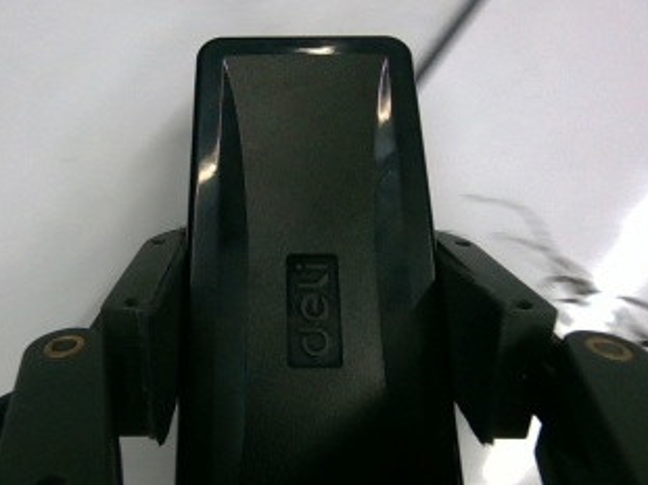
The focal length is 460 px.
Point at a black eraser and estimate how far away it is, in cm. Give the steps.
Location: (308, 256)
Edge pixels: (191, 261), (431, 261)
Size in pixels = 431 - 191 = 240 px
Real size ≈ 4.3 cm
Distance = focal length · real size / size in pixels = 460 · 4.3 / 240 = 8.2 cm
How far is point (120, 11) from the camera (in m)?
0.16
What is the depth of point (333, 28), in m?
0.15
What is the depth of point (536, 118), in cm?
12.8
